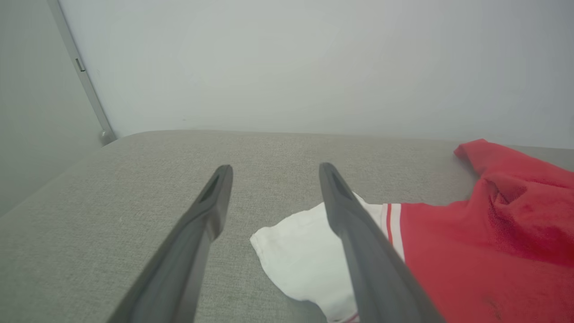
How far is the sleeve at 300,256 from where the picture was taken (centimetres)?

Looks like 20.4 cm.

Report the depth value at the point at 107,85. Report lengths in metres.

0.664 m.

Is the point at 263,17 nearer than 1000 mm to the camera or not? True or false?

True.

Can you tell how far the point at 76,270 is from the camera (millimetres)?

Approximately 196 mm.

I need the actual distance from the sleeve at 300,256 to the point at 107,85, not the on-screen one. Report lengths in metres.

Best guess: 0.797 m.

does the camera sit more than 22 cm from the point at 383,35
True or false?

True.

